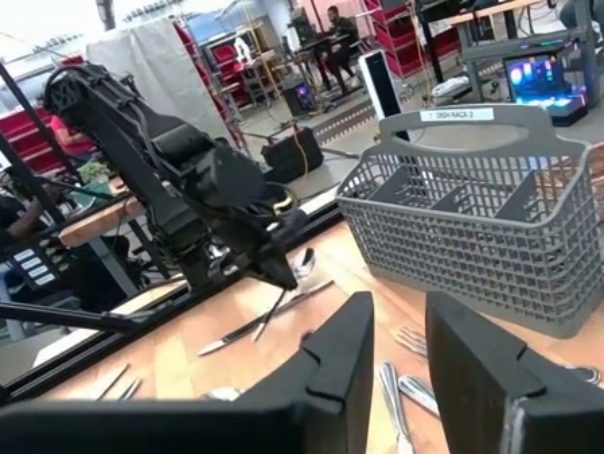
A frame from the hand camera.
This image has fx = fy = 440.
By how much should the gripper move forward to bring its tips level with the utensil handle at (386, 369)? 28.6 cm in the pointing direction.
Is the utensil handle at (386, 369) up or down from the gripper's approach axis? It's down in the gripper's frame.
